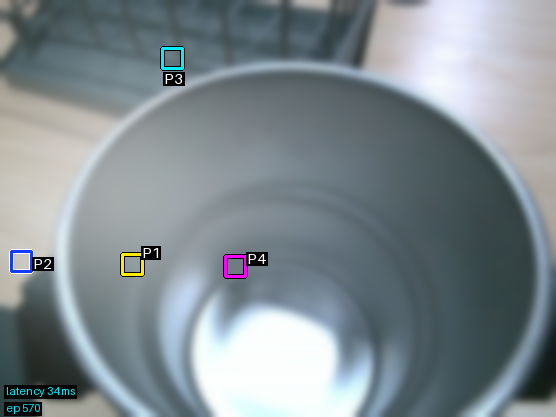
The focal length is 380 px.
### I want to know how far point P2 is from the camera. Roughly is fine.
Roughly 0.17 m.

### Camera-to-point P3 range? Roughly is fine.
0.23 m from the camera.

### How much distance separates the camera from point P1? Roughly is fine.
That's 0.08 m.

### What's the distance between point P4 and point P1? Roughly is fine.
I get 0.04 m.

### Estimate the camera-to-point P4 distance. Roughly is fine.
About 0.12 m from the camera.

